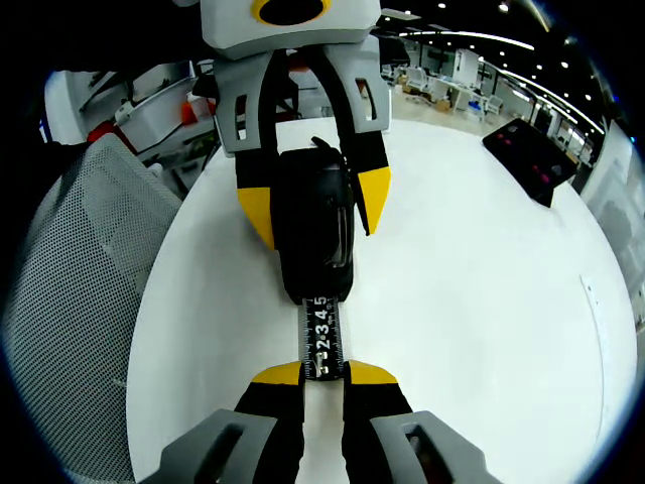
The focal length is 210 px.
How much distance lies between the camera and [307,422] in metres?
0.100

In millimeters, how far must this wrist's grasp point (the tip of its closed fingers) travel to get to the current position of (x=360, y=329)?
25

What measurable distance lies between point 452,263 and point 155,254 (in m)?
0.333

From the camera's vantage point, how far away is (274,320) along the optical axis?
14.1 cm

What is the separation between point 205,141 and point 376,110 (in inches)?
56.18

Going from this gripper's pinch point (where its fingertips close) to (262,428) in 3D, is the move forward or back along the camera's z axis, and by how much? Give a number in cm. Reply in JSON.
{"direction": "back", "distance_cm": 7.9}

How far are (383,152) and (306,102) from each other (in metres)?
1.010

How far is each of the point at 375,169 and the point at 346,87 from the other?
2.12 inches

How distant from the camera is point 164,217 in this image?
23.6 centimetres

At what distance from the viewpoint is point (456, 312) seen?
13.6 centimetres

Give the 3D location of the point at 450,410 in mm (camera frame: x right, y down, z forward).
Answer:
(83, 104, 95)

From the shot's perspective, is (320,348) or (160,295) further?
(160,295)

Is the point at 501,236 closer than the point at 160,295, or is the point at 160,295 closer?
the point at 160,295

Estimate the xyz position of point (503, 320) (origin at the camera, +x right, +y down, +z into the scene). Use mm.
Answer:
(148, 54, 125)

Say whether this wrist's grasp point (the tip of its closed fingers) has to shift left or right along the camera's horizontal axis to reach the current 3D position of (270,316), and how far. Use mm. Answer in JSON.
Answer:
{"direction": "left", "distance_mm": 43}

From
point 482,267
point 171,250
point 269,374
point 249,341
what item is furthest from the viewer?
point 171,250

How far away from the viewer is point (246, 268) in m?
0.169

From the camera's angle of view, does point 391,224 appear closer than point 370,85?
No

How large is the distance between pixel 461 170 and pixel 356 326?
0.282m

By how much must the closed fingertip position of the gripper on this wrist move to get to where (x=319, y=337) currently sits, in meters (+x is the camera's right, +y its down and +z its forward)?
(-0.007, -0.012, -0.002)

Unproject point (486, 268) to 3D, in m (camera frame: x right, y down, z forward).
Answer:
(0.146, 0.012, 0.154)

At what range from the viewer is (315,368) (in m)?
0.111

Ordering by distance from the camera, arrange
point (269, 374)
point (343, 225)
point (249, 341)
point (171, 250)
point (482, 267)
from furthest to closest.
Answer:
point (171, 250) > point (482, 267) > point (249, 341) > point (343, 225) > point (269, 374)

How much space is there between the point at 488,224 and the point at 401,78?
187.05 inches

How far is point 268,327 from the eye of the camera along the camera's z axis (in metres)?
0.138

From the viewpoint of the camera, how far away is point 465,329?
0.417ft

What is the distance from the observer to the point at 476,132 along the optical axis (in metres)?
2.148
